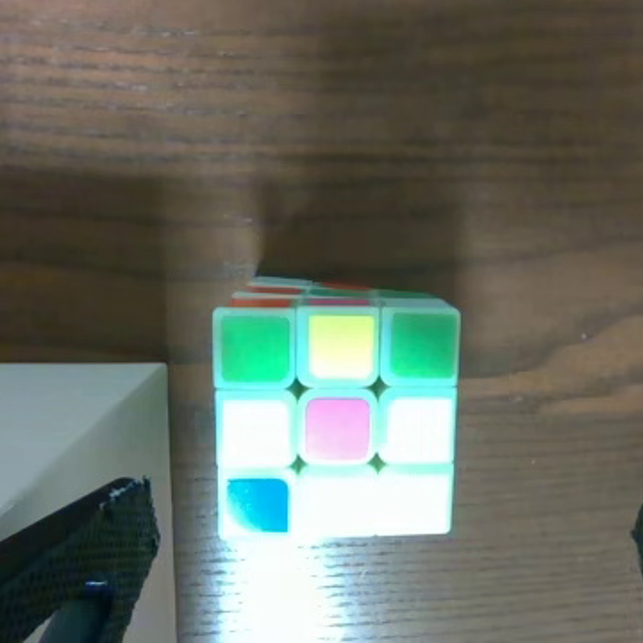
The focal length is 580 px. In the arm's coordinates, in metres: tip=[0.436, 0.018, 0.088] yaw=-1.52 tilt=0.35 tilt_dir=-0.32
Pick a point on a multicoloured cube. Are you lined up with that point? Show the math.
Multicoloured cube: at (333, 350)
Spot straight below the gripper: (367, 451)
Error right in the image ≈ -0.008 m
Error up in the image ≈ 0.024 m
Image right, in the arm's axes = (cos(yaw), sin(yaw)) = (cos(-1.52), sin(-1.52)) = (0.051, -0.999)
Image up, in the arm's axes = (-sin(yaw), cos(yaw)) = (0.999, 0.051)
Move = error right × image right + error up × image up = -0.008 × (0.051, -0.999) + 0.024 × (0.999, 0.051) = (0.024, 0.009) m
Target = tip + move = (0.436, 0.018) + (0.024, 0.009) = (0.460, 0.027) m
Length of the move = √(0.024² + 0.009²) = 0.026 m
Lined up (within 0.02 m)? 0.026 ≥ 0.02, so no
